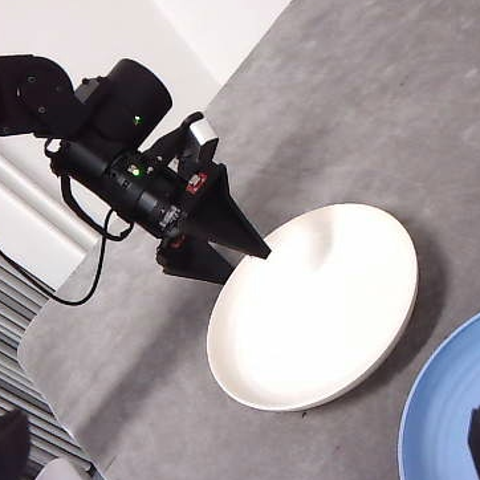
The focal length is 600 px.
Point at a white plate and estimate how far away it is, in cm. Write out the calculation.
Location: (308, 318)
Edge pixels: (224, 390), (403, 228)
Size in the image = sqrt((403 - 224)**2 + (390 - 228)**2) = 241 px
Real size ~ 19.0 cm
Distance from the camera = focal length * real size / size in the image = 600 * 19.0 / 241 = 47.3 cm
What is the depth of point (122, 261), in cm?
75.8
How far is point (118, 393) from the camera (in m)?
0.612
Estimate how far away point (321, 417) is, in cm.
44.6
